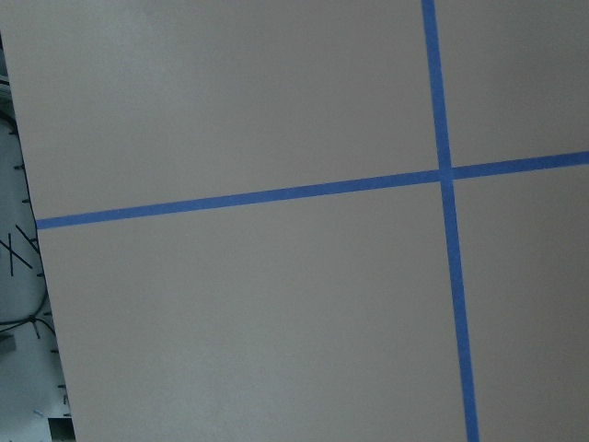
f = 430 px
**Find the depth of the spot at pixel <194, 284>.**
From the lens, the spot at pixel <194, 284> is about 16.1 inches away.

**Give the depth of the spot at pixel <235, 423> relative to the camera.**
Looking through the camera, the spot at pixel <235, 423> is about 16.3 inches away.

**How far off is the spot at pixel <80, 339> from whoever took this picture?**
The depth of the spot at pixel <80, 339> is 17.4 inches.

